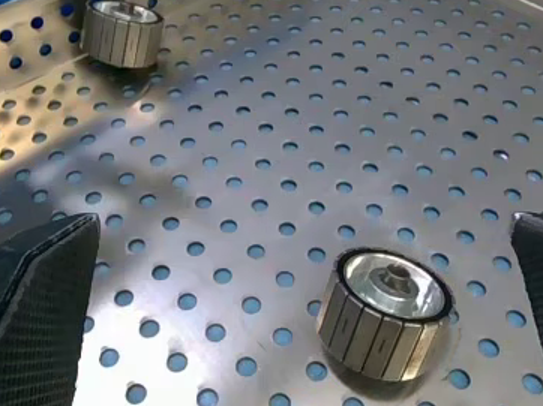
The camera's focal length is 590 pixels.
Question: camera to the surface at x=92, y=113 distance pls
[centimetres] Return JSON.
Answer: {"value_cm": 25.6}

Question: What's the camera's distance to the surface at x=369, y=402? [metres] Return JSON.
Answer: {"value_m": 0.177}

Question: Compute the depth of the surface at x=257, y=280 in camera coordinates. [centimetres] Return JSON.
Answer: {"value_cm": 20.2}

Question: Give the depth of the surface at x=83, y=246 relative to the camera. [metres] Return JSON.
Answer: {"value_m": 0.092}

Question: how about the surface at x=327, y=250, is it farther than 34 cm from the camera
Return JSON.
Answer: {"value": false}

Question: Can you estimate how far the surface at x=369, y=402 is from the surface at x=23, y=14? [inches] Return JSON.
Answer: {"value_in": 8.2}

